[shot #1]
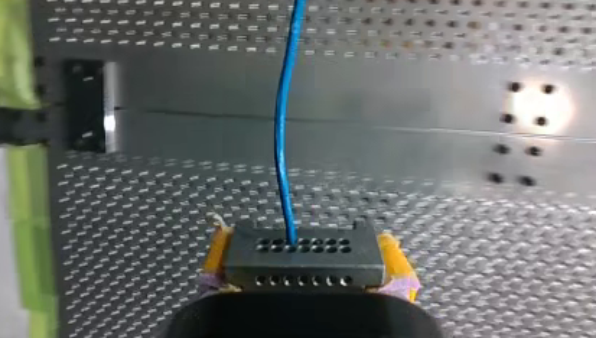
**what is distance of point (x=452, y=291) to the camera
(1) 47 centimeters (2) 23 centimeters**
(1) 47 centimeters

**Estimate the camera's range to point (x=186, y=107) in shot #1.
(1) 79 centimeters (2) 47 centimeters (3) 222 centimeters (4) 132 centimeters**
(2) 47 centimeters

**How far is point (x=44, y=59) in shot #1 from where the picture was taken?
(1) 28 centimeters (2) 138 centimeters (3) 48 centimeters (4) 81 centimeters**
(3) 48 centimeters

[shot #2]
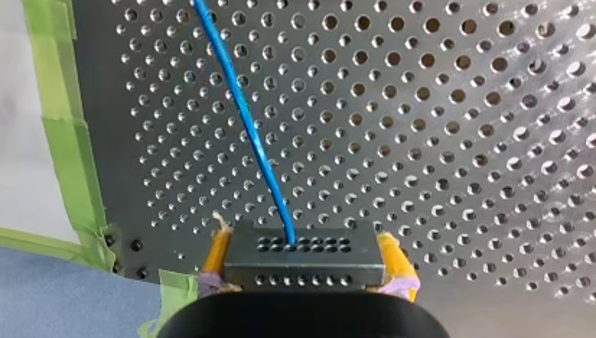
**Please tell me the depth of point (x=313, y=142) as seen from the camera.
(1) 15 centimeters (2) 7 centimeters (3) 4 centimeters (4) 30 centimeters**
(4) 30 centimeters

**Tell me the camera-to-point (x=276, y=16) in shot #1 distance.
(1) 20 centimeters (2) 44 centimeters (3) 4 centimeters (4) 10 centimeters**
(2) 44 centimeters

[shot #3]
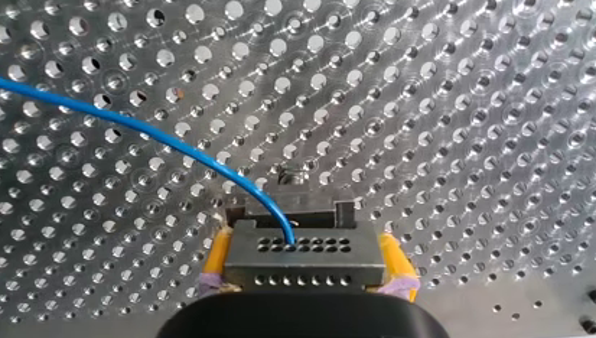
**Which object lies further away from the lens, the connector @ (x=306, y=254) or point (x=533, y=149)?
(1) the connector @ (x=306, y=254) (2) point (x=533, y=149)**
(2) point (x=533, y=149)

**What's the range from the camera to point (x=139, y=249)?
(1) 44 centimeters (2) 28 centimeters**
(2) 28 centimeters

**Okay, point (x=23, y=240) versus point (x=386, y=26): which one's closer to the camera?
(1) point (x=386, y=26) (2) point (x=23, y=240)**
(1) point (x=386, y=26)

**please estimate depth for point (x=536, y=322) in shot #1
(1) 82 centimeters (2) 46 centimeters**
(2) 46 centimeters

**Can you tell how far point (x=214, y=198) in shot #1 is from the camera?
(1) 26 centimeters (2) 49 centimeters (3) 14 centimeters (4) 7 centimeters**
(2) 49 centimeters

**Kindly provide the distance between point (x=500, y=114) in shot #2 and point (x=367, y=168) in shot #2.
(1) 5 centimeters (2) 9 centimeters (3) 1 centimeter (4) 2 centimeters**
(2) 9 centimeters

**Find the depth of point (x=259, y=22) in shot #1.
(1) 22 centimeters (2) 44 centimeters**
(2) 44 centimeters

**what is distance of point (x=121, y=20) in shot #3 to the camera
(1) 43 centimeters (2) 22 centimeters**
(2) 22 centimeters

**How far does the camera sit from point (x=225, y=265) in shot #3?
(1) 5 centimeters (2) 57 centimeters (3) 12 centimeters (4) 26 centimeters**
(3) 12 centimeters

